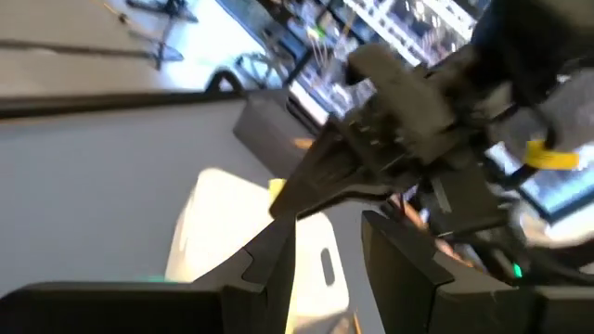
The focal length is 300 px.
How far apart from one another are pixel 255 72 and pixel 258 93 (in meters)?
2.681

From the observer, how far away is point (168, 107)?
504 millimetres

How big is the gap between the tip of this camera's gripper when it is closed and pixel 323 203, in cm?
9.4

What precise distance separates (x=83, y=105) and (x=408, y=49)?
288.8 cm

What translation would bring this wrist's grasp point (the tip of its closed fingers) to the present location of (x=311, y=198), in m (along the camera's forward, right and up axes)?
(0.085, -0.003, 0.001)

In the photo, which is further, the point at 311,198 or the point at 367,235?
the point at 311,198

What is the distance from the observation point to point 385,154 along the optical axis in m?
0.177

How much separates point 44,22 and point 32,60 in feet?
1.311

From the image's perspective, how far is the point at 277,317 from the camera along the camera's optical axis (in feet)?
0.226

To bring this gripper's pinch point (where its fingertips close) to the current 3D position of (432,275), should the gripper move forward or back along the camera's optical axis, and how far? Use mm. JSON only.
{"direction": "back", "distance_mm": 47}

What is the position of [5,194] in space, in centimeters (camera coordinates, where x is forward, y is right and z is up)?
(27.6, -27.3, -2.2)

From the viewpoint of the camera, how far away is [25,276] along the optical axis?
24.7cm

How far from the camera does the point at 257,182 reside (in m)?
0.519

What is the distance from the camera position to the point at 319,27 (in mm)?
2330

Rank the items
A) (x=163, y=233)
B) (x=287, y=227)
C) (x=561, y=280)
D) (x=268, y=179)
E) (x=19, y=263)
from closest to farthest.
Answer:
(x=287, y=227) → (x=19, y=263) → (x=163, y=233) → (x=268, y=179) → (x=561, y=280)

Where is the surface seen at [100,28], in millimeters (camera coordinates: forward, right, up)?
(1997, -1338, 955)

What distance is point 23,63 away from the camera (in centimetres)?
142.7

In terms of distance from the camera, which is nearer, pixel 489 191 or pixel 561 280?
pixel 489 191

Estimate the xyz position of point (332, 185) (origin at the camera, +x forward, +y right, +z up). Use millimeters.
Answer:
(193, 21, -9)

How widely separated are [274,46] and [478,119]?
291.7 centimetres

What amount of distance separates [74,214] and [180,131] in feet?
0.709

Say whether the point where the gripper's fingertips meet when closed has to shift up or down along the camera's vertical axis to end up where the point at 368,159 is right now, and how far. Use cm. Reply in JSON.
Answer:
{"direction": "up", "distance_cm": 2.6}

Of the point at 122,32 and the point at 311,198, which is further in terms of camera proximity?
the point at 122,32

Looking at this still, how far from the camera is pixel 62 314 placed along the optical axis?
1.42 inches

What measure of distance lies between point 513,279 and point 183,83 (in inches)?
86.23

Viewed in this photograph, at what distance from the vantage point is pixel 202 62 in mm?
2576

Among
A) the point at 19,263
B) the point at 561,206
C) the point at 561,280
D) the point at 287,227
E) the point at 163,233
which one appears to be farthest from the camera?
the point at 561,206
